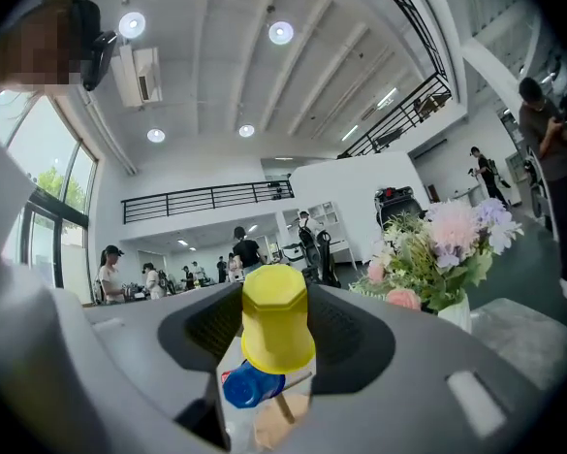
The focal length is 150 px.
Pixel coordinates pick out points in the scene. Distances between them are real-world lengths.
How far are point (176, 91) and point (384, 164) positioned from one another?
597.0 centimetres

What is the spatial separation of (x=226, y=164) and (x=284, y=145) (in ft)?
9.867

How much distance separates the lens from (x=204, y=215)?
4.173 metres

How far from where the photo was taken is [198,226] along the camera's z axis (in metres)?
4.081

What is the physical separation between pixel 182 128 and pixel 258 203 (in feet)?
13.300

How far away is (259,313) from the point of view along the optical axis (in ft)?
0.307

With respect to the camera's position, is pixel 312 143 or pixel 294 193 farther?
pixel 312 143

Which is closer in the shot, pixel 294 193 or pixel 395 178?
pixel 395 178

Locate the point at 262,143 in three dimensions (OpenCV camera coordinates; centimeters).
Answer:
(-93.1, -371.0, 579.4)

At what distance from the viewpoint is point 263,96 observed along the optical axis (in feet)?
13.543

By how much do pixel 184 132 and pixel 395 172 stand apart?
675.0cm

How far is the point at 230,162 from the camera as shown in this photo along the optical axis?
5.010m

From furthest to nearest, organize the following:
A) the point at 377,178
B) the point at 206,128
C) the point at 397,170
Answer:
the point at 206,128 → the point at 377,178 → the point at 397,170

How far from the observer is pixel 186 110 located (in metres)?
3.351

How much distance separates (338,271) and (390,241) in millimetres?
4047

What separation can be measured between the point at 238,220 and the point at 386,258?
4.872 metres

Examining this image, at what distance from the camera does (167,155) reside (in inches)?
157.14

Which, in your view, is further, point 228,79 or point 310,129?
point 310,129

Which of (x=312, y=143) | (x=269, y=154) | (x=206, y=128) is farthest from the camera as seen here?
(x=312, y=143)

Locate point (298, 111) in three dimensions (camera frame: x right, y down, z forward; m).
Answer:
(0.691, -5.036, 5.239)

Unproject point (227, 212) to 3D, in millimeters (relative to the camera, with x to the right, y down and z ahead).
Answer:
(-1812, -437, 4487)

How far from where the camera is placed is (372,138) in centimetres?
411.6

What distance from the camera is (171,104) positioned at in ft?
9.484
